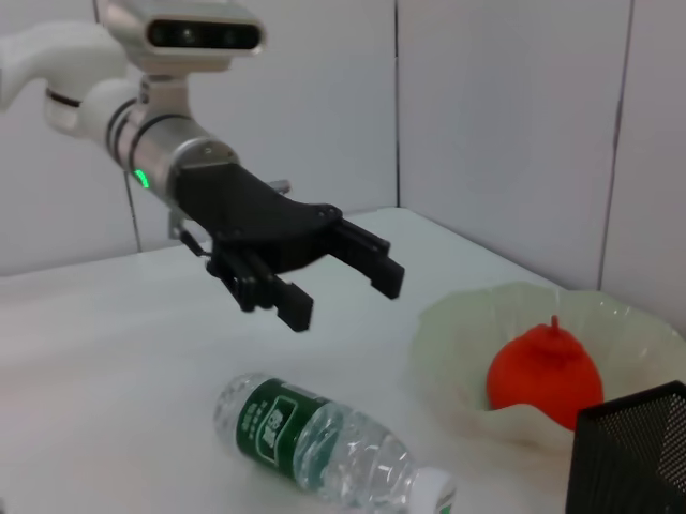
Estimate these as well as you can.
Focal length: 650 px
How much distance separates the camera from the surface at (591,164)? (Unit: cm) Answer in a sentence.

In this image, the depth of the surface at (591,164) is roughly 67.8 centimeters.

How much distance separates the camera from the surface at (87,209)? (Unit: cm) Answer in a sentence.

In this image, the depth of the surface at (87,209) is roughly 85.3 centimeters.

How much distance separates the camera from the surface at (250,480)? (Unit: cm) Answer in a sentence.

In this image, the depth of the surface at (250,480) is roughly 45.9 centimeters.

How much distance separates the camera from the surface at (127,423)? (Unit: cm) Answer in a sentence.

In this image, the depth of the surface at (127,423) is roughly 52.9 centimeters.

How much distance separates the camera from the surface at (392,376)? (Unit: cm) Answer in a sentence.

In this image, the depth of the surface at (392,376) is roughly 57.8 centimeters.

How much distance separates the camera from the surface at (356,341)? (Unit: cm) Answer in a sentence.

In this image, the depth of the surface at (356,341) is roughly 64.0 centimeters.

